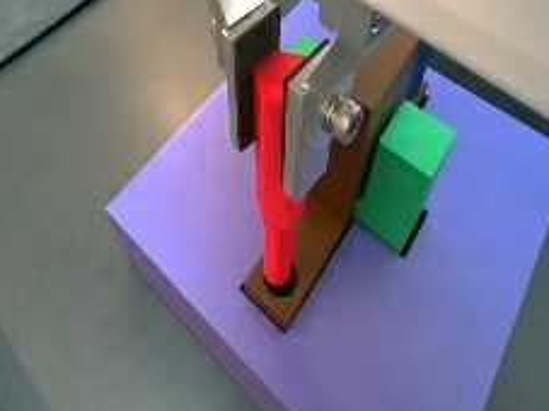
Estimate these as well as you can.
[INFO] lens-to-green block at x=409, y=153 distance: 19.2cm.
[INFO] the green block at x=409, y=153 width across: 3.0cm.
